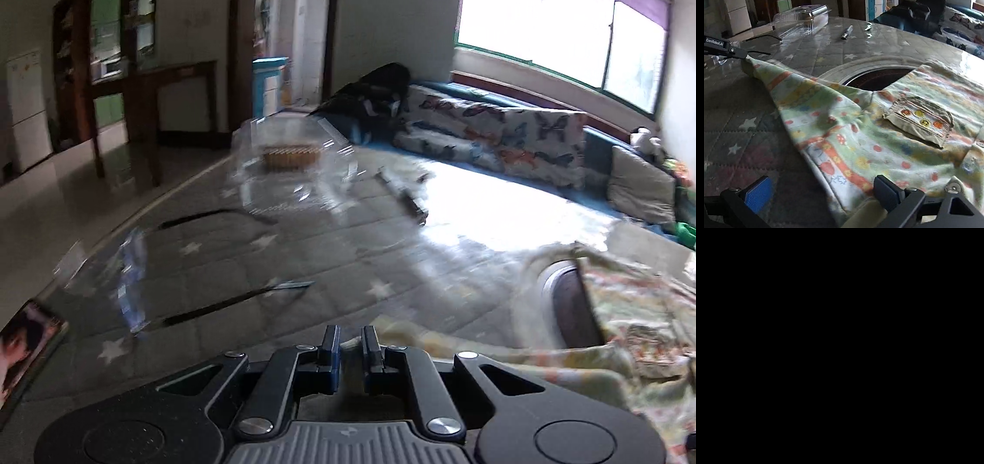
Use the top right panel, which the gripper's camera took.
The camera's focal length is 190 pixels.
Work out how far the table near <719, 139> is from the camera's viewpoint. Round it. around 21 centimeters
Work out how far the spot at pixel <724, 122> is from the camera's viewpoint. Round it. around 23 centimeters
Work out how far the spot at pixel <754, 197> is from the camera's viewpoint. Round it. around 9 centimeters
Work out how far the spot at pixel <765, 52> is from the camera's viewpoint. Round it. around 44 centimeters
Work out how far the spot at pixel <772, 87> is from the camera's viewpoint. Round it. around 26 centimeters
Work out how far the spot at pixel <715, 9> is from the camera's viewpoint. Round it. around 322 centimeters
